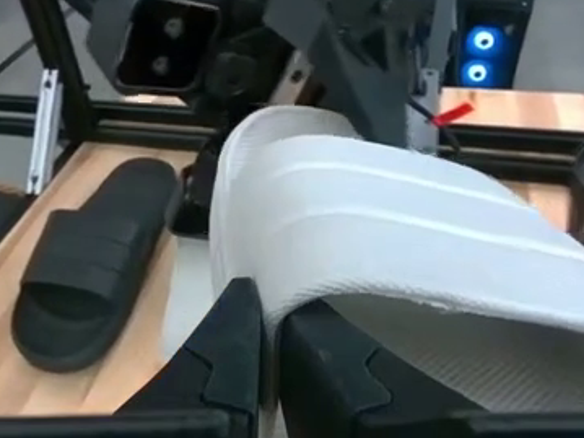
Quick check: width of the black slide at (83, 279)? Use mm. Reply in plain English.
The black slide at (83, 279) has a width of 105 mm.
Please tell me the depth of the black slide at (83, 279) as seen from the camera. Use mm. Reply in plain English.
In camera coordinates, the black slide at (83, 279) has a depth of 458 mm.
